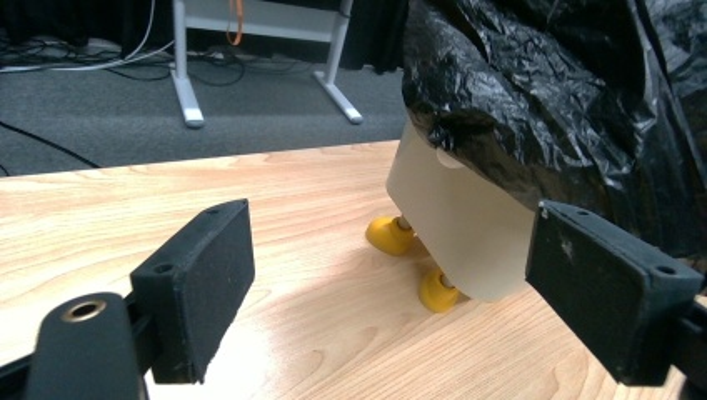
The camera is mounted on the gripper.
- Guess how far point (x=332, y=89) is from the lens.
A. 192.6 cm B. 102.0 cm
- A. 192.6 cm
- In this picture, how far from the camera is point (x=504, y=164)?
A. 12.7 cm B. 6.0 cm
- A. 12.7 cm
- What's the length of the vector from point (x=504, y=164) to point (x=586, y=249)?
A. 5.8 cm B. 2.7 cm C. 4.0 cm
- A. 5.8 cm
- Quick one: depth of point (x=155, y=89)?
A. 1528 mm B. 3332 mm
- A. 1528 mm
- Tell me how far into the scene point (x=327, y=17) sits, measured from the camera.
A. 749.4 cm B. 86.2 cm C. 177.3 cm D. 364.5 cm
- C. 177.3 cm
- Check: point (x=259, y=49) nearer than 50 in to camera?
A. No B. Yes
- A. No
